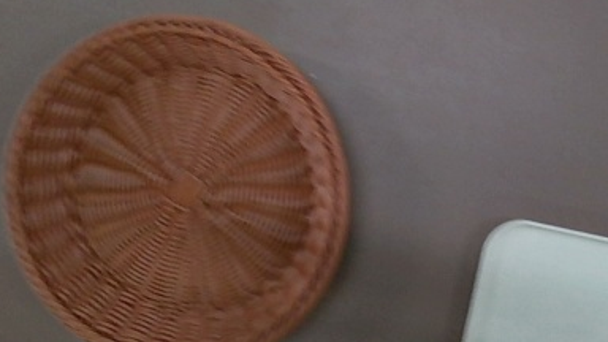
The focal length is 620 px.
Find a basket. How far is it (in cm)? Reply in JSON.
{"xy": [178, 170], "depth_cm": 54.3}
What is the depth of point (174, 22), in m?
0.494
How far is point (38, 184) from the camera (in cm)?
52.8
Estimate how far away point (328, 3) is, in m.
0.543
